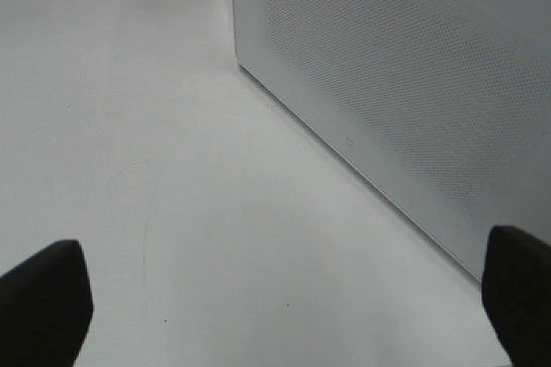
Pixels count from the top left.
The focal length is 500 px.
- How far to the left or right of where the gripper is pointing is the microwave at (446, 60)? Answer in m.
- 0.101 m right
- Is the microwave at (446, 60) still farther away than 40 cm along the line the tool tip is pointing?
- no
